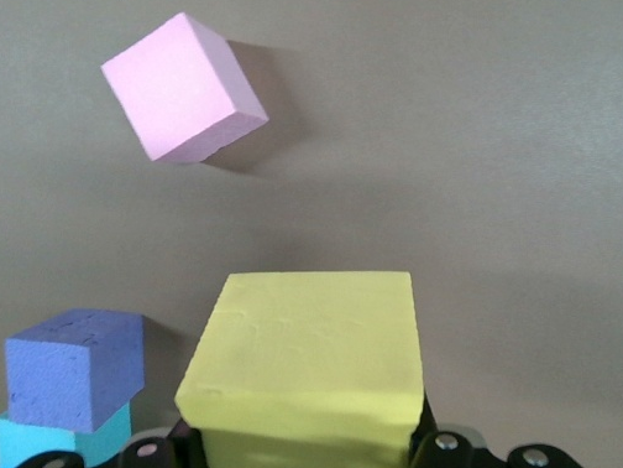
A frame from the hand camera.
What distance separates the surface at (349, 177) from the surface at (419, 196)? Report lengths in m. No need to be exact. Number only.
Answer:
0.05
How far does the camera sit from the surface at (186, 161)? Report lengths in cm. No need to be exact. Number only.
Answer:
32
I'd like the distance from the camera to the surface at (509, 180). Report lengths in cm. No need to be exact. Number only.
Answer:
29
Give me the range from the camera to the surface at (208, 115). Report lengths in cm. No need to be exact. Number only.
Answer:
27
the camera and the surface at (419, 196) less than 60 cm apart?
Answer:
yes
